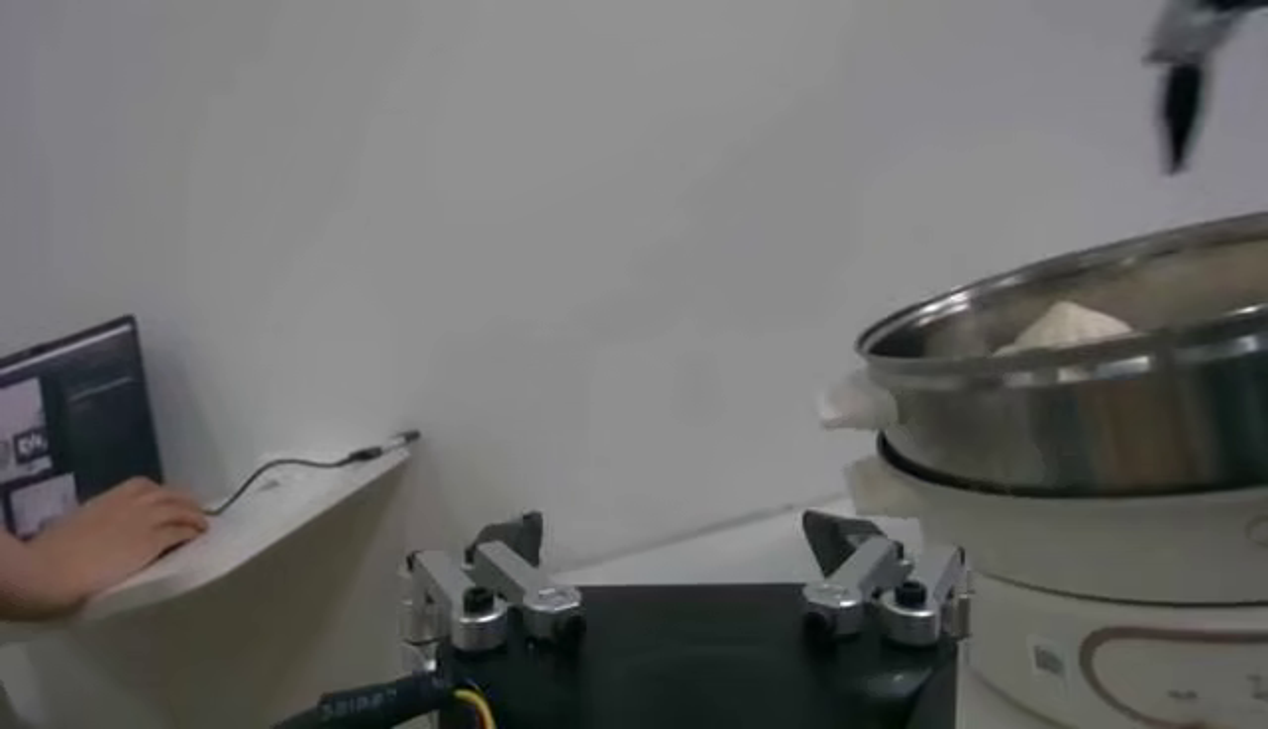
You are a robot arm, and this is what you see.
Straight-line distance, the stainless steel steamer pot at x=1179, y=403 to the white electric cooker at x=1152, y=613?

About 9.9 cm

